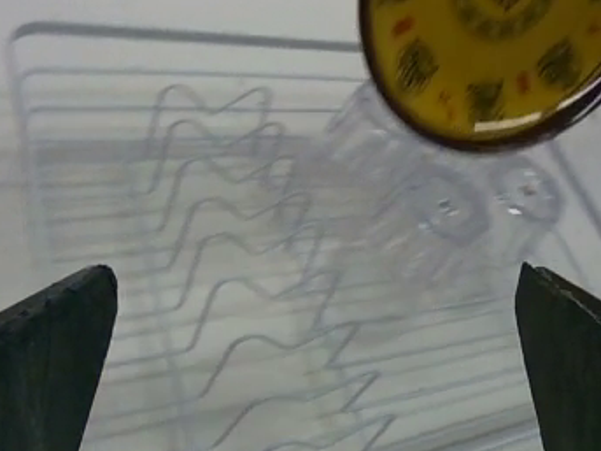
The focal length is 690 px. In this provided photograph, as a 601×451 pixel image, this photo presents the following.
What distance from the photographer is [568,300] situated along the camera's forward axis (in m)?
0.116

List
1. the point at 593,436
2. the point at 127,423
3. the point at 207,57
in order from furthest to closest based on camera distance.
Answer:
1. the point at 207,57
2. the point at 127,423
3. the point at 593,436

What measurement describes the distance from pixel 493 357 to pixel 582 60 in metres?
0.312

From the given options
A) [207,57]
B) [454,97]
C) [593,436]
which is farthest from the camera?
[207,57]

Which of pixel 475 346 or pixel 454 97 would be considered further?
pixel 475 346

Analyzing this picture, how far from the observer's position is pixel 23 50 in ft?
1.792

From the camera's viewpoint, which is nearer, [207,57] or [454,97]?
[454,97]

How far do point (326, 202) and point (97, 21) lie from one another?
25.2 cm

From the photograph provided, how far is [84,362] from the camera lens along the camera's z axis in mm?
136

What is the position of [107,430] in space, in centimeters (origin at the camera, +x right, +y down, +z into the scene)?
(-11.2, 12.0, 41.3)

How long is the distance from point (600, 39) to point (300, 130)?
1.139 feet

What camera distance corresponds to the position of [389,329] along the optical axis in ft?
1.722

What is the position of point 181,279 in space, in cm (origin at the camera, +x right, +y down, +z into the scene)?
(-8.2, 3.8, 48.5)

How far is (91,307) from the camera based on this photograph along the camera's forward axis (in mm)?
139

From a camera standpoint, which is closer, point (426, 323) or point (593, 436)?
point (593, 436)

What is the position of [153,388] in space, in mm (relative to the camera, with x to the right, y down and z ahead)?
(-91, 101, 436)

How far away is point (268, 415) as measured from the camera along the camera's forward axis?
1.487ft

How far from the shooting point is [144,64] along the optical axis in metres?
0.585

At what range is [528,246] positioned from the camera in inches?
25.07

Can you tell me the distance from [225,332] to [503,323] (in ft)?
0.791

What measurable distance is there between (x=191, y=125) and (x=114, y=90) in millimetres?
67

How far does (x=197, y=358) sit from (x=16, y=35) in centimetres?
30.1

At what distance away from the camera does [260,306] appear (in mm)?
495
